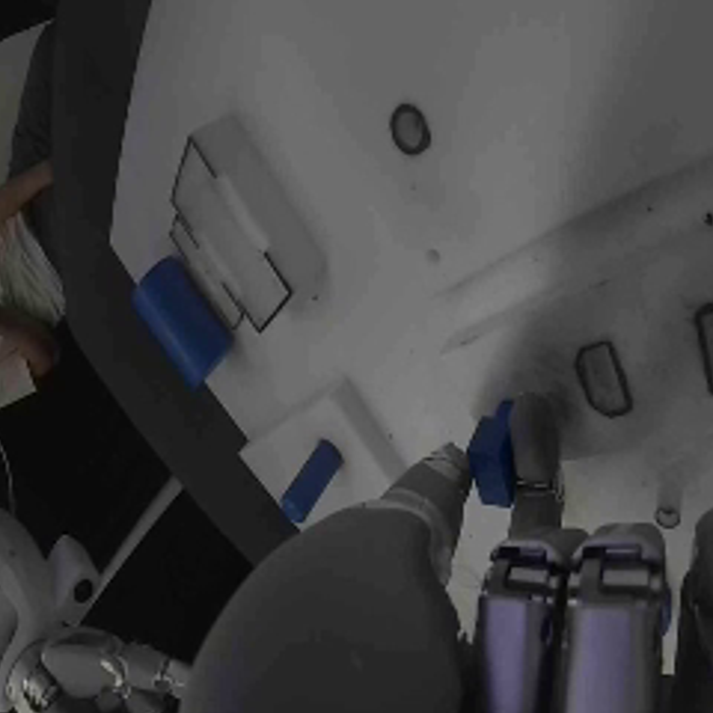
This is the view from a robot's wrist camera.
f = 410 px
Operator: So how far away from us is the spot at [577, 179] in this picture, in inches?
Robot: 3.6 inches
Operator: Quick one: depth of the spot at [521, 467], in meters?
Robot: 0.116 meters
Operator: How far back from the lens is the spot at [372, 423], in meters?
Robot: 0.207 meters
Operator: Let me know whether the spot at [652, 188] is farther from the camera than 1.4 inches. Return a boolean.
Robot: true
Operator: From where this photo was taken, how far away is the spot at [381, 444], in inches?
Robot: 8.2 inches
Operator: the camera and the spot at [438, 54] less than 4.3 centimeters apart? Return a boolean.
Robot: false
